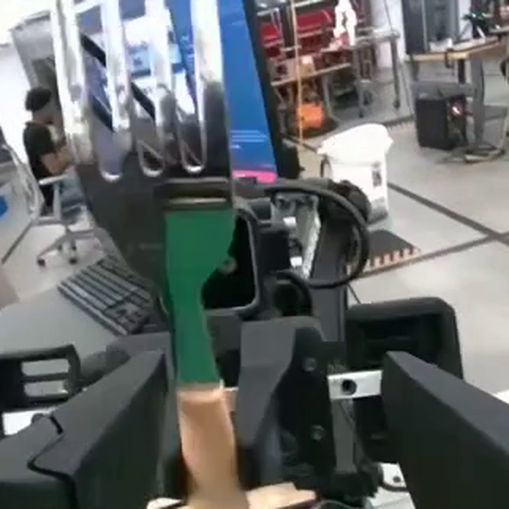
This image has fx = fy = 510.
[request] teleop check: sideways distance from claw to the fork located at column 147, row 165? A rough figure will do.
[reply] My estimate is 1in left.
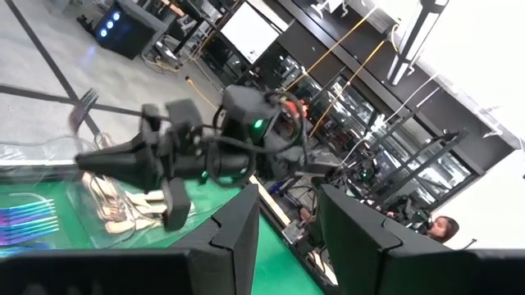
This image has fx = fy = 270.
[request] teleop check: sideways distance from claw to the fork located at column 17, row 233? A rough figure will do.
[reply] My estimate is 12in left.
